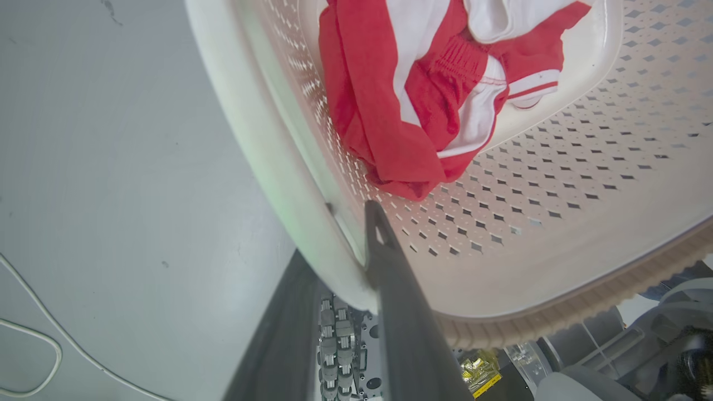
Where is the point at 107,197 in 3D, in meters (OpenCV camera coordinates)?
(-0.418, 0.010, 0.444)

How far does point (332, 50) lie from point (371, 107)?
0.148 ft

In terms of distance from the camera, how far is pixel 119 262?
0.459 metres

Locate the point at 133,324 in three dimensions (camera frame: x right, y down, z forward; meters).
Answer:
(-0.385, 0.230, 0.455)

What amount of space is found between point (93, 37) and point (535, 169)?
0.598m

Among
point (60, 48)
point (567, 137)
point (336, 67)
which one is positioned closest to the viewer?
point (336, 67)

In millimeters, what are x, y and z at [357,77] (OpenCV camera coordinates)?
(1, -73, 172)

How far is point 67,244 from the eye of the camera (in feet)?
1.470

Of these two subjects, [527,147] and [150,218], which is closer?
[527,147]

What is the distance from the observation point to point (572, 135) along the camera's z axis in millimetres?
242

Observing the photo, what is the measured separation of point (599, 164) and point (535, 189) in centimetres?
5.3

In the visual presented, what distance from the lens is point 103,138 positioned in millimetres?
418

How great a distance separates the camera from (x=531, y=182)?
0.231m

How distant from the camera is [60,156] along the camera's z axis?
415mm

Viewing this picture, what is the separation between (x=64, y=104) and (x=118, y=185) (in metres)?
0.143

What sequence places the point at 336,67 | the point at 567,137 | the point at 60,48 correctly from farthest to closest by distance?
the point at 60,48 → the point at 567,137 → the point at 336,67

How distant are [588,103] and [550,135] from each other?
0.046m

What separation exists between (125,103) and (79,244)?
26.1 cm

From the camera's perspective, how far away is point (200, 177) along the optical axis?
432 mm

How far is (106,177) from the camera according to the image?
0.436 metres

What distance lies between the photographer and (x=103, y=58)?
38.7 cm

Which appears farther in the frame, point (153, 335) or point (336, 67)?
point (153, 335)

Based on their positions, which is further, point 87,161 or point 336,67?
point 87,161
